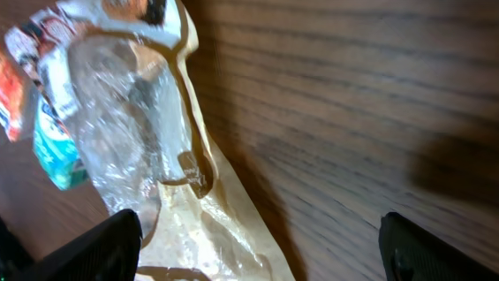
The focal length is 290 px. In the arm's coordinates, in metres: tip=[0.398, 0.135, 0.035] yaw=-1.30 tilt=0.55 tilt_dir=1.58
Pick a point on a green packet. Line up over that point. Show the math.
Green packet: pixel (56, 152)
Spot straight below the gripper: (313, 176)
Gap right in the image ≈ -0.192 m
Gap up in the image ≈ -0.022 m (measured in the arm's xy plane; from this camera angle, the point appears above the landing spot)
Image right, in the arm's axes = (cos(yaw), sin(yaw)) = (cos(-1.30), sin(-1.30)) = (0.267, -0.964)
Image up, in the arm's axes = (-sin(yaw), cos(yaw)) = (0.964, 0.267)
Move = gap right × image right + gap up × image up = -0.192 × (0.267, -0.964) + (-0.022) × (0.964, 0.267) = (-0.072, 0.179) m
Goal = tip + move = (0.398, 0.135) + (-0.072, 0.179) = (0.326, 0.314) m
Distance to move = √((-0.072)² + 0.179²) = 0.193 m
Lined up before the move (within 0.02 m)? 0.193 ≥ 0.02, so no
